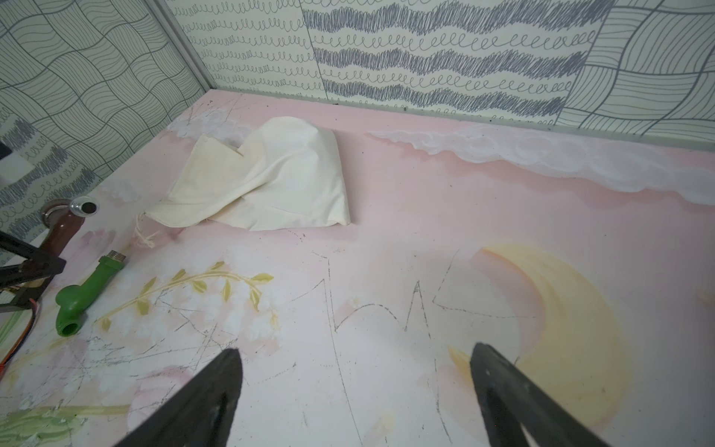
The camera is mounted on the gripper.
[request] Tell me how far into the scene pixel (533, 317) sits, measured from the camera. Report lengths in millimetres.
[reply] approx. 233 mm
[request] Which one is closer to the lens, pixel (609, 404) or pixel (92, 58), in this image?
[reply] pixel (609, 404)
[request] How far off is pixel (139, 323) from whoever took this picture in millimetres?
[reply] approx. 316 mm
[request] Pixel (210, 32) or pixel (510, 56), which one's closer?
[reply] pixel (510, 56)
